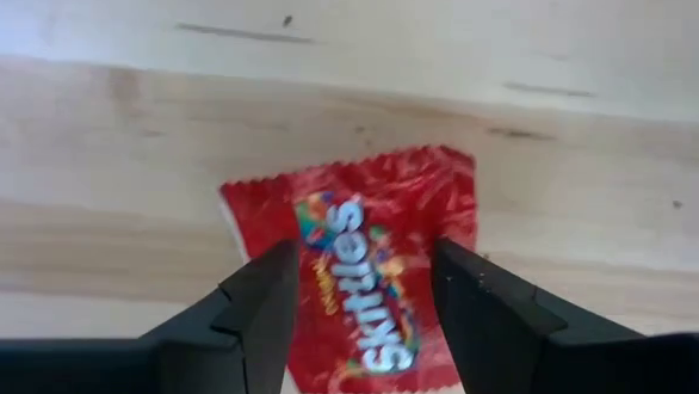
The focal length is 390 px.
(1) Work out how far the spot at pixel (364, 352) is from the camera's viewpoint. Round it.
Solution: Approx. 5 in.
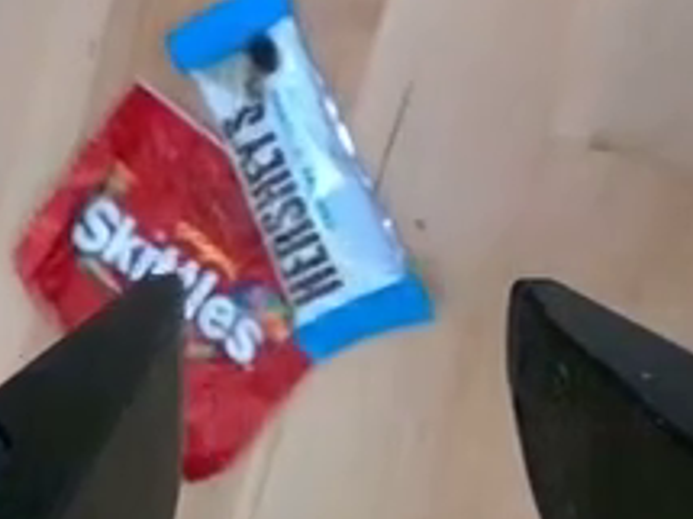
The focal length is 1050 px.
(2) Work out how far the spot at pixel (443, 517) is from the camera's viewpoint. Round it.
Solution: Approx. 10 in.
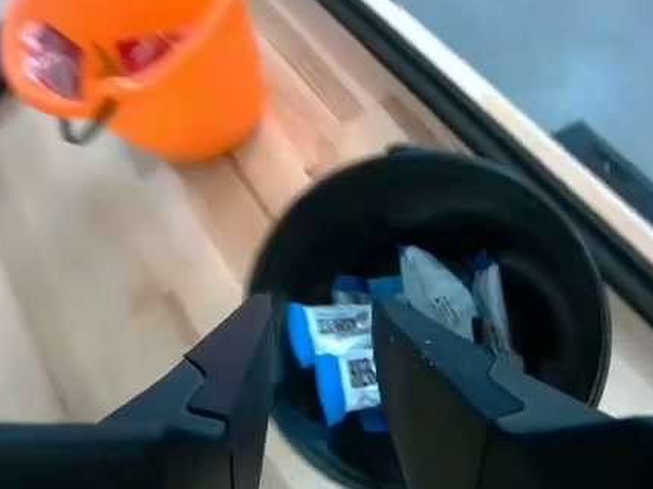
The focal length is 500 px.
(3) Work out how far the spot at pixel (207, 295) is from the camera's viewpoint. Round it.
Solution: Approx. 14 in.
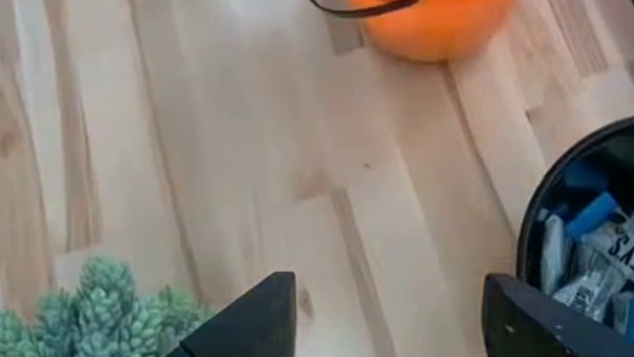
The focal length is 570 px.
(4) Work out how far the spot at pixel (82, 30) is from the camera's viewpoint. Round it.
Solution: Approx. 18 in.
